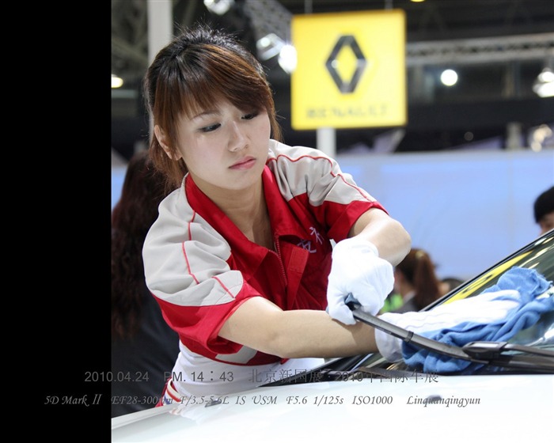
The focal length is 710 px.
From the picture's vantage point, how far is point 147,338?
191 cm

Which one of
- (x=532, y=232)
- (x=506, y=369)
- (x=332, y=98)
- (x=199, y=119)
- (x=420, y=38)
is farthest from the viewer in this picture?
(x=420, y=38)

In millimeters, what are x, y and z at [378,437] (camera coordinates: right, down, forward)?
(118, 251, 820)

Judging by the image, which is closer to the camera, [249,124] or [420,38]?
[249,124]

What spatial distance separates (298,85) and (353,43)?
46 centimetres

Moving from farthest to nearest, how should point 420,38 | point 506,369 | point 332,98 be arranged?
point 420,38, point 332,98, point 506,369

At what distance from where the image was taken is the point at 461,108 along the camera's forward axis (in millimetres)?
8492

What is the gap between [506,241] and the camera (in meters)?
7.41

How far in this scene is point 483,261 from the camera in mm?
7359

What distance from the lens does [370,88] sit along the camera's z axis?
477 cm

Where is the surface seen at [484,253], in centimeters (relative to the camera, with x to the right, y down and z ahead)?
(215, 33, 734)

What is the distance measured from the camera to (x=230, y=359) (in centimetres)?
133

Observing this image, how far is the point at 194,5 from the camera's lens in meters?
7.45

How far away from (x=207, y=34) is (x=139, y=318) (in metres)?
0.90

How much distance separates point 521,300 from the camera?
1170 millimetres

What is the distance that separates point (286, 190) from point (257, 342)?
14.4 inches

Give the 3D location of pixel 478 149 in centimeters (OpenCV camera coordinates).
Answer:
(301, -107, 1057)

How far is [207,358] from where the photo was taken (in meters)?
1.38

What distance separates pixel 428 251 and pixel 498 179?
1.10 meters

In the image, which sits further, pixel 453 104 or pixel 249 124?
pixel 453 104

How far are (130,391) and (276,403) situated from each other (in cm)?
87

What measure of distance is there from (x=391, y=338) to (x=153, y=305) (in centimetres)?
93

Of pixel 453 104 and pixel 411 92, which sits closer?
pixel 453 104
